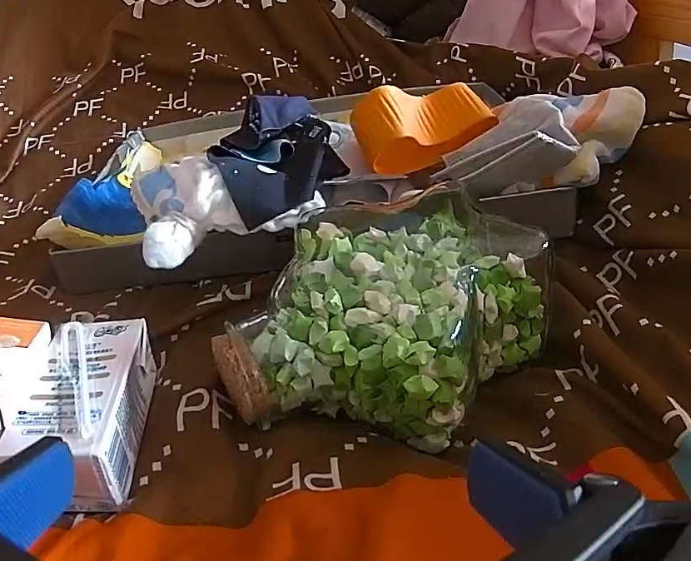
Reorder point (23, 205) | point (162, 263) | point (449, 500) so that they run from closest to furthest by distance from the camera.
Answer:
1. point (449, 500)
2. point (162, 263)
3. point (23, 205)

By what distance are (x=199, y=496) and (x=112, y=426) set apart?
0.163 ft

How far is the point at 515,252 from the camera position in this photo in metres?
0.302

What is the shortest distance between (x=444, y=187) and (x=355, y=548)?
0.213 m

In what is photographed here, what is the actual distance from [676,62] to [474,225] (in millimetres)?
225

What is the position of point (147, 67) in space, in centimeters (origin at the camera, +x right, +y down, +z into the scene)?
(-23.0, -25.7, 67.8)

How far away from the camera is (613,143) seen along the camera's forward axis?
1.273 ft

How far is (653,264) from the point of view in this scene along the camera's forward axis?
0.337m

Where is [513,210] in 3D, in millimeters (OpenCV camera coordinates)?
(107, -44, 379)

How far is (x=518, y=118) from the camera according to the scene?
0.377 m

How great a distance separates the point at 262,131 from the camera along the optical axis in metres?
0.387

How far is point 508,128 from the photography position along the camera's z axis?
379 mm

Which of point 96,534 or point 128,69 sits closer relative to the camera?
point 96,534

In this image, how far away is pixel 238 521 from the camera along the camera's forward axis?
0.790 feet

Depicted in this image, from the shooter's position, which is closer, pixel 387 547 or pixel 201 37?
pixel 387 547

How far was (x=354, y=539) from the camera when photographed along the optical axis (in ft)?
0.708

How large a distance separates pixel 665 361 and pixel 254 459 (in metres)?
0.201

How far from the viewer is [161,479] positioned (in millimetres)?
260

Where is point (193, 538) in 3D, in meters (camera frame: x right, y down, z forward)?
(-0.060, 0.105, 0.231)

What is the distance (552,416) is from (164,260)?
0.223 m

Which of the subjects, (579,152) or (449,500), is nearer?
(449,500)

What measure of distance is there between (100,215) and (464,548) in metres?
0.388

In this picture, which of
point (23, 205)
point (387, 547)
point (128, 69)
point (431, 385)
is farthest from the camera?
point (128, 69)
